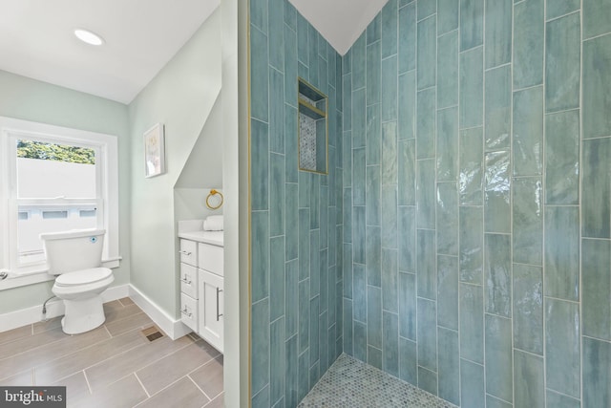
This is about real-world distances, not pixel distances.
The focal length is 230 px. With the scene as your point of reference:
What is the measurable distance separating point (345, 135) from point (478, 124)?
77 cm

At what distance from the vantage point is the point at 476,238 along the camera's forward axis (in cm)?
118

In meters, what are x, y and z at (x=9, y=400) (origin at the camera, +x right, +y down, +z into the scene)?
(-1.65, 1.09, 1.30)

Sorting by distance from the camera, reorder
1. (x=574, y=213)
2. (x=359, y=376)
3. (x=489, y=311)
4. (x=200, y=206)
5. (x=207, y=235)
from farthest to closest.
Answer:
(x=200, y=206), (x=207, y=235), (x=359, y=376), (x=489, y=311), (x=574, y=213)

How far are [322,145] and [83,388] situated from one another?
2.10m

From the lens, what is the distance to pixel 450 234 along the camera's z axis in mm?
1254

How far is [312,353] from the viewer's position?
139cm

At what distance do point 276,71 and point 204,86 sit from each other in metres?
0.81

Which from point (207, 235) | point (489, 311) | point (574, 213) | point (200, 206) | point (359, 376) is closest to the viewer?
point (574, 213)

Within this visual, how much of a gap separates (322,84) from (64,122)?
2686mm

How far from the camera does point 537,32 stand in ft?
3.35

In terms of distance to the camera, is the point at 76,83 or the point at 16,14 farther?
the point at 76,83

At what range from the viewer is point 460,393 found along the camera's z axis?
123 cm

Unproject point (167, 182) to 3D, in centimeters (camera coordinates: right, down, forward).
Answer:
(-120, -18, 204)

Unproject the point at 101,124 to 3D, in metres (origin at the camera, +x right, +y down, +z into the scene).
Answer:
(-2.25, -0.88, 2.58)

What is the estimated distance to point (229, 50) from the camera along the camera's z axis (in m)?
1.02

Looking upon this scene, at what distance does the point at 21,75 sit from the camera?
2123 mm

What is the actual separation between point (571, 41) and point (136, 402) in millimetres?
2759

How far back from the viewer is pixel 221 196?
236 cm

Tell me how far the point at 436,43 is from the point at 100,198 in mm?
3428

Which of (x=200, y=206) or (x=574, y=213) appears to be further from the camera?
(x=200, y=206)

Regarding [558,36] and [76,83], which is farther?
[76,83]

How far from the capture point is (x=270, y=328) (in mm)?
1101
